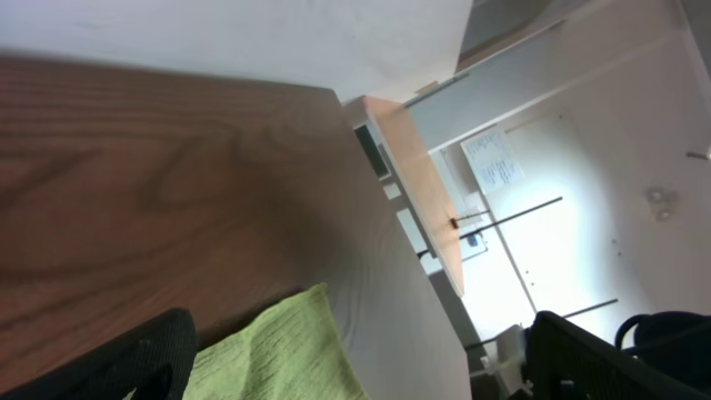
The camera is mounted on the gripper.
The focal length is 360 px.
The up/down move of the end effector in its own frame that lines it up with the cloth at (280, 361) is 18.8 cm down.
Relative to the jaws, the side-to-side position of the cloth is 6.6 cm left.
